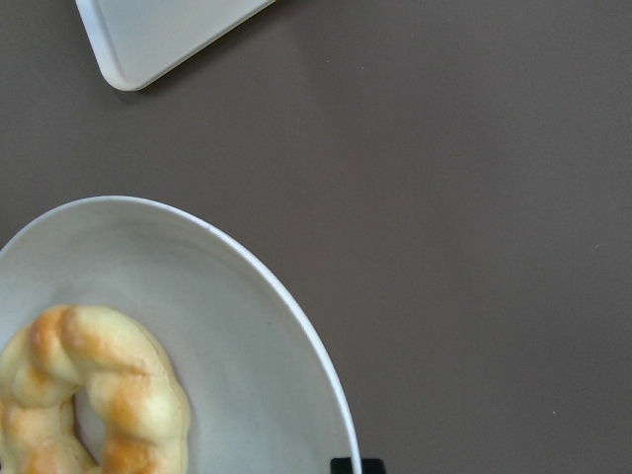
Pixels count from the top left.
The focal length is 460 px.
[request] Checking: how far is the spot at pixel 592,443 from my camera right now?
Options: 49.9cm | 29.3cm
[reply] 29.3cm
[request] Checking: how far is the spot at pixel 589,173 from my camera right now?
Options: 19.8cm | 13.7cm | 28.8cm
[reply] 28.8cm
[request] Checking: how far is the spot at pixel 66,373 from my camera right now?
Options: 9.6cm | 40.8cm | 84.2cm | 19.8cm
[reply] 19.8cm
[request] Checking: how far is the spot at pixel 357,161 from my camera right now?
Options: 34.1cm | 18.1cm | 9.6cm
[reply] 34.1cm
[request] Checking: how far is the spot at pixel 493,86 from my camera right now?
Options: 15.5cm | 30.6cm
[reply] 30.6cm
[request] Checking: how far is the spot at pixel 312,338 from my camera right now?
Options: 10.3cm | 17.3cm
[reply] 17.3cm
